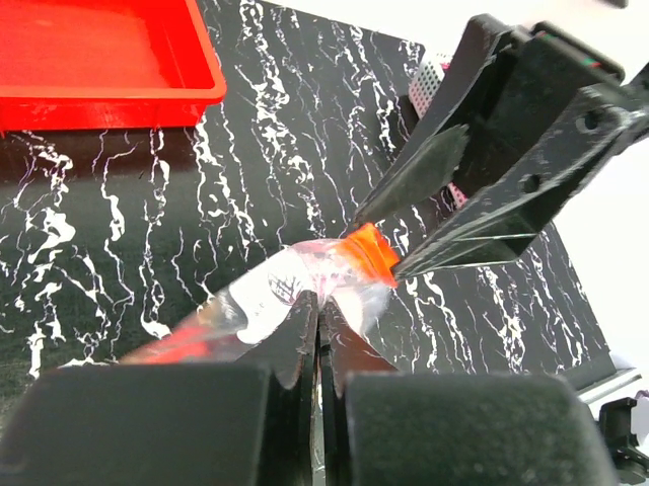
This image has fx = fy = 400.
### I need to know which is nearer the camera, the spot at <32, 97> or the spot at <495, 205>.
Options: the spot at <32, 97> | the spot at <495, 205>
the spot at <495, 205>

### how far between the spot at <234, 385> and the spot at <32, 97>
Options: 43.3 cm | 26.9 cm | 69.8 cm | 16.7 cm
43.3 cm

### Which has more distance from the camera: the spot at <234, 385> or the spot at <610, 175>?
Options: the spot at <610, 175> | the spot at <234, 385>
the spot at <610, 175>

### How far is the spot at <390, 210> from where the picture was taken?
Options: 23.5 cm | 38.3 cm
23.5 cm

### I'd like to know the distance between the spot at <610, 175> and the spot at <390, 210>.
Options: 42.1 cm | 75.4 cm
75.4 cm

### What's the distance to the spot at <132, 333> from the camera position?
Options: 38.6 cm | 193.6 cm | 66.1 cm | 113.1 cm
38.6 cm

